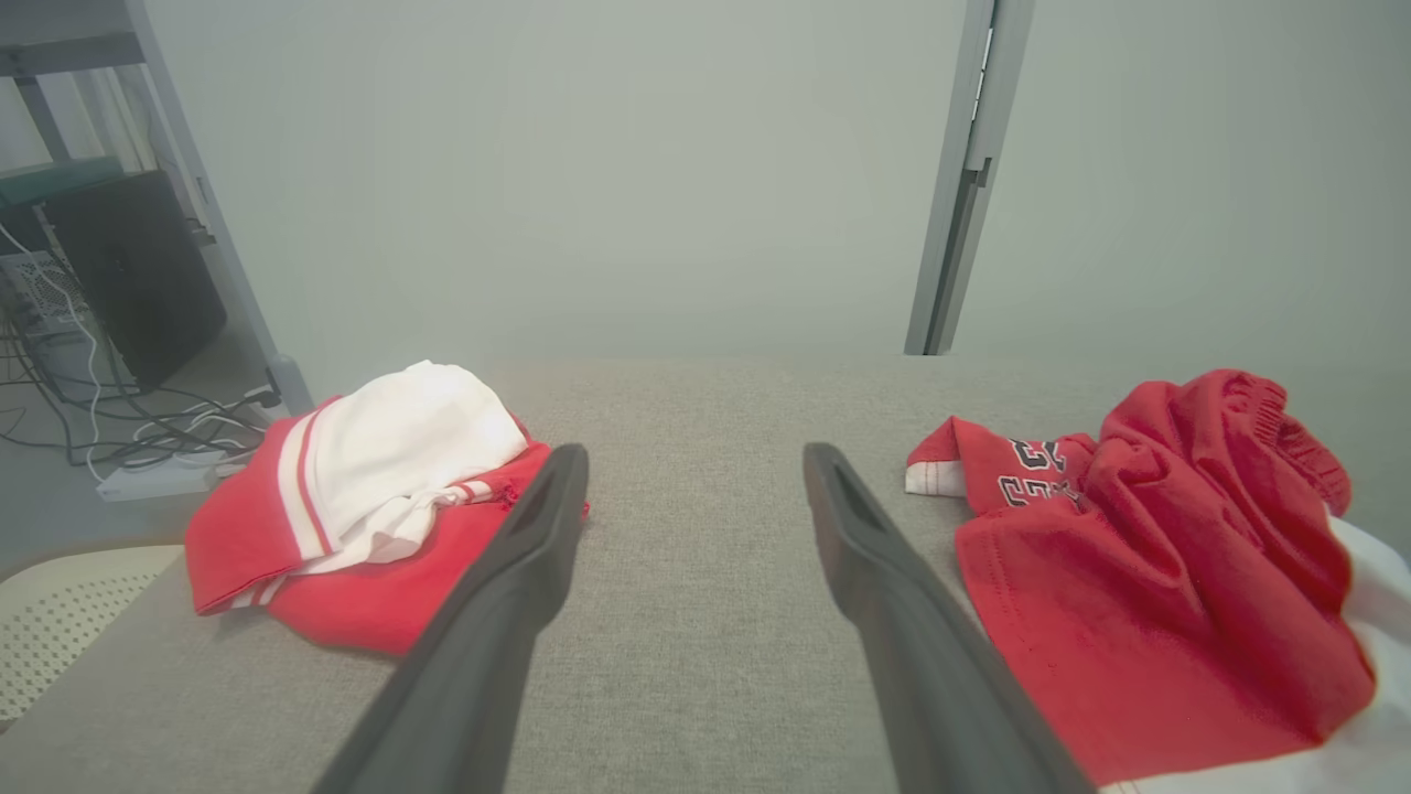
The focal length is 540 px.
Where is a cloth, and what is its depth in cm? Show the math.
Position in the image: (394, 464)
Opposite edges: (276, 616), (461, 369)
Size in the image = √((461 − 276)² + (616 − 369)²) = 309 px
Actual size ≈ 16.6 cm
Depth = focal length × actual size / size in the image = 540 × 16.6 / 309 = 29.0 cm
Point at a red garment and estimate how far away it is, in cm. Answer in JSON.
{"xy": [1159, 571], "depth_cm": 20.7}
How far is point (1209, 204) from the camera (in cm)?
66.1
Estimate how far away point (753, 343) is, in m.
0.793
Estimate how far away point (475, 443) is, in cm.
33.0
